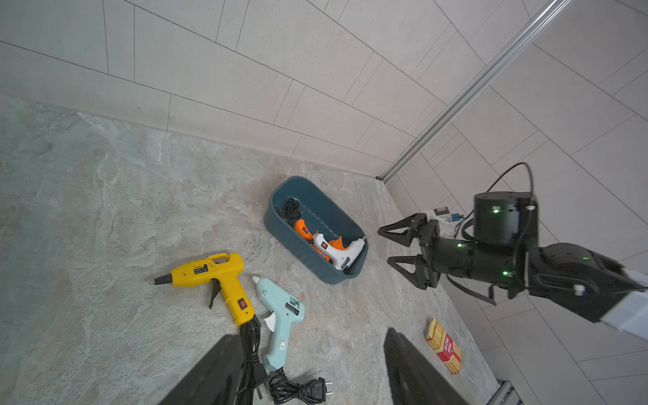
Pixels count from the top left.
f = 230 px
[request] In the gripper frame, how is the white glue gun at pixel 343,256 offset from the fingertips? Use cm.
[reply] 6.2 centimeters to the right, 22.1 centimeters down, 34.3 centimeters forward
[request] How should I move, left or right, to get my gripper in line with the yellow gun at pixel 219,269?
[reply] Left
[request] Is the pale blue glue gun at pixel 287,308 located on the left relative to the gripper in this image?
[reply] Yes
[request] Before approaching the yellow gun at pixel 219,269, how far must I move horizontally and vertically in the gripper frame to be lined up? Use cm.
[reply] 15.2 centimeters to the left, 15.2 centimeters down
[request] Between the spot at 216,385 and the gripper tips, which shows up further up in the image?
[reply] The gripper tips
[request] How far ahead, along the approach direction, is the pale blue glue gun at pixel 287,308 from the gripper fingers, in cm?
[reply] About 21.3 centimeters
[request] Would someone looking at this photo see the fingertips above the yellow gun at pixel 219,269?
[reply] No
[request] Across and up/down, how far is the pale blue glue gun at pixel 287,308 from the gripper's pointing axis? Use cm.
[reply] 4.7 centimeters to the left, 22.4 centimeters down
